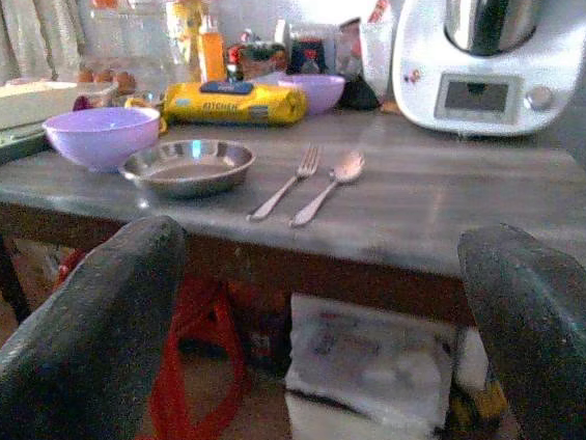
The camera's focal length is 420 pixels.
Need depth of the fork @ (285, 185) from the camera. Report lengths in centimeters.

45.6

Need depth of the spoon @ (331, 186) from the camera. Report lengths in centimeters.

45.4

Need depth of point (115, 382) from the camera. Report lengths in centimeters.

6.6

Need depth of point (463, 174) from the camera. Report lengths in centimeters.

48.7

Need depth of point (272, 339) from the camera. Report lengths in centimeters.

104.0

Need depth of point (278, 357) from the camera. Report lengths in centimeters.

106.9

